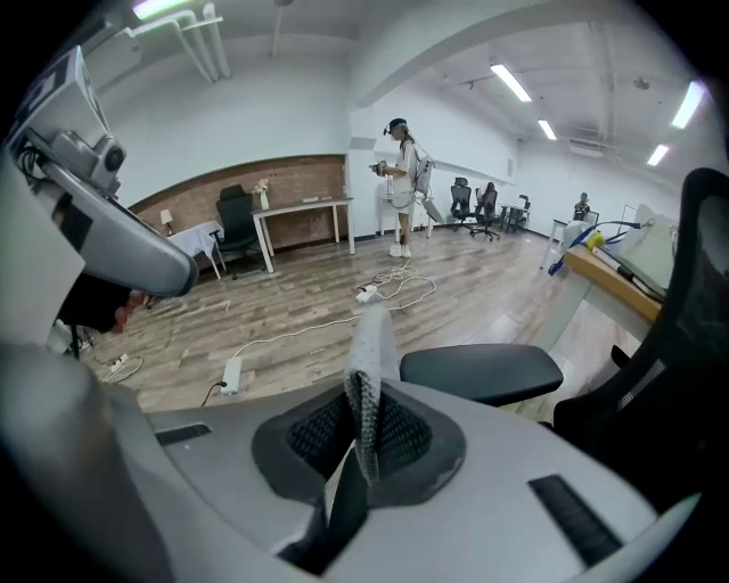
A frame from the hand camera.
At what distance from the camera does the spot at (508, 261) appear? Roughly is fine.
Answer: 7 ft.
The spot at (501, 220) — depth? Roughly is fine.
Answer: 12 ft.
i need the depth for the spot at (376, 141)
Roughly is fine.
Answer: 7 ft.
is the spot at (242, 300) behind the grey cloth at (368, 359) depth-wise
Yes or no?
Answer: Yes.
The spot at (376, 141) from the grey cloth at (368, 359), distance? Roughly is fine.
Answer: 11 ft.
From the camera, how far is the spot at (384, 190)? Roughly is fine.
Answer: 9 ft.
How far back from the lens is the spot at (501, 272)? Roughly is fine.
Answer: 6 ft.
